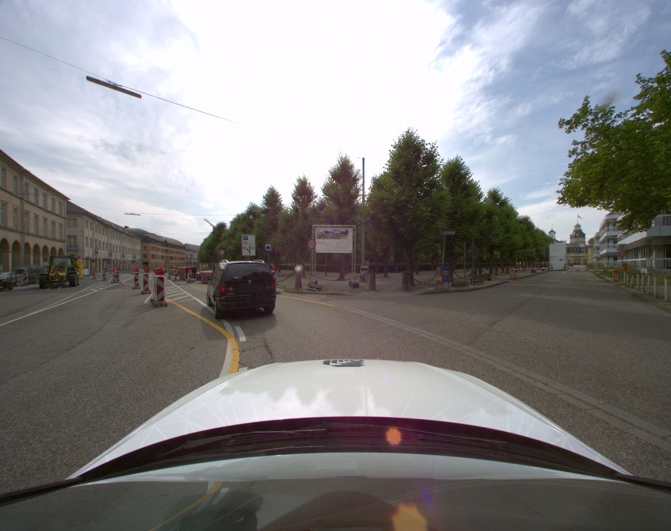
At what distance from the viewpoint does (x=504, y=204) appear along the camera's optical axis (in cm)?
3043

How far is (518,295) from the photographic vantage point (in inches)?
464

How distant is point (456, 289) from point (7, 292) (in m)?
30.9

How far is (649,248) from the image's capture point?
1032 inches

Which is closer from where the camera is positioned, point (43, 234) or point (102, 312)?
point (102, 312)

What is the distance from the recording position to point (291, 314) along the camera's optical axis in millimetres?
7911

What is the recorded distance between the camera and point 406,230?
15781 millimetres

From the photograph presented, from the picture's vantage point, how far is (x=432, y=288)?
15.2 m

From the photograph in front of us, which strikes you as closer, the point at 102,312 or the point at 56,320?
the point at 56,320

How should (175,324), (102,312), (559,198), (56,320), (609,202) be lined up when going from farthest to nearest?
(609,202), (559,198), (102,312), (56,320), (175,324)

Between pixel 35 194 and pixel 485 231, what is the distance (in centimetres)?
5825

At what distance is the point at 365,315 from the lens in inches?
294

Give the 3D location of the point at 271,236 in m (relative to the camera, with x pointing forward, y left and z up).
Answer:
(30.74, 8.46, 3.30)

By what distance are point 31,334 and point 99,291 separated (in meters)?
15.1

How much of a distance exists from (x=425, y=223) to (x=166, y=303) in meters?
12.8

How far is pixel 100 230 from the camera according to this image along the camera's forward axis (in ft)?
219

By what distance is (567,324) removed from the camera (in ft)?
20.1

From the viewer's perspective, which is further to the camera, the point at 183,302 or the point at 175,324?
the point at 183,302

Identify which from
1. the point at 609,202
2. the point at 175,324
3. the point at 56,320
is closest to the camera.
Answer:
the point at 175,324

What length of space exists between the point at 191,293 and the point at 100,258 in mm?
75828

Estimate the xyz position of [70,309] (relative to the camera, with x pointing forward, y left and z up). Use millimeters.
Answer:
(9912, 10669, -1780)

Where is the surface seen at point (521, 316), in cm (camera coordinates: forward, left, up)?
(701, -506, -145)

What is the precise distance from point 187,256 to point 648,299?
62.3m
